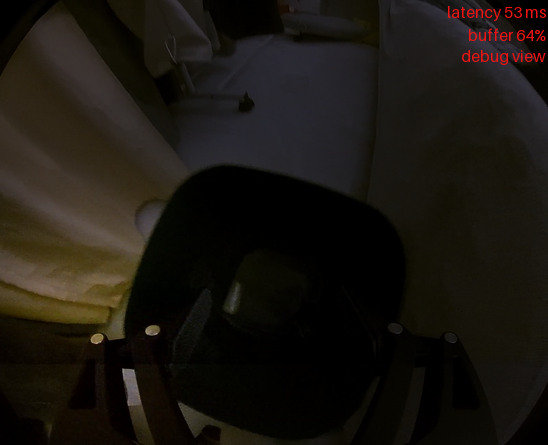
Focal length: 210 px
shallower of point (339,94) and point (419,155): point (419,155)
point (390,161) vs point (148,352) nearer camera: point (148,352)
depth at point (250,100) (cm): 55.2
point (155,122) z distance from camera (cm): 46.4
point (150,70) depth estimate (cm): 28.6
